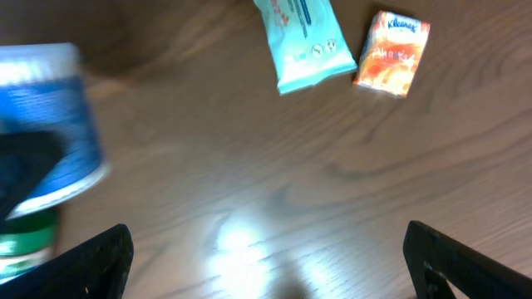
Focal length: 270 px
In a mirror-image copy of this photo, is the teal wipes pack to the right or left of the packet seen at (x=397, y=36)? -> Right
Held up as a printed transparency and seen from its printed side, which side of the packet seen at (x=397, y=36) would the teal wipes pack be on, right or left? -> Left
